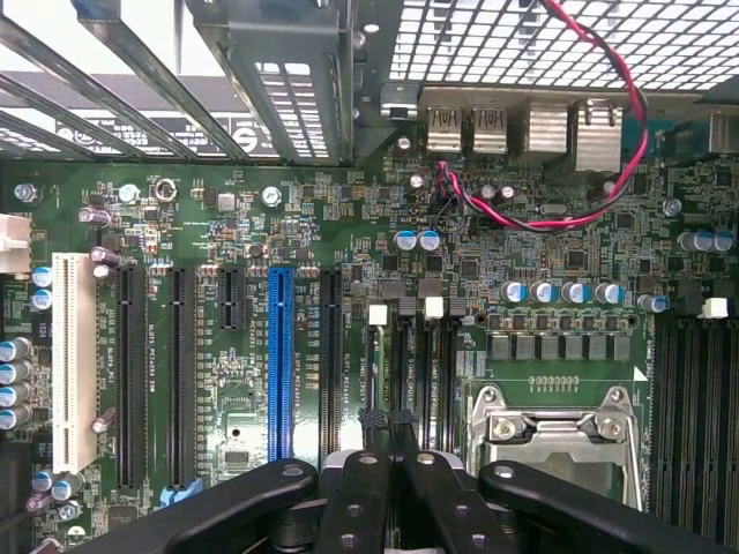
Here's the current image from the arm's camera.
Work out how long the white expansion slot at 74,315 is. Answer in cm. 8.4 cm.
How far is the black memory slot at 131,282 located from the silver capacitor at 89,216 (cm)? 3.0 cm.
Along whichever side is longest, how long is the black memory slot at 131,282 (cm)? 8.9 cm.
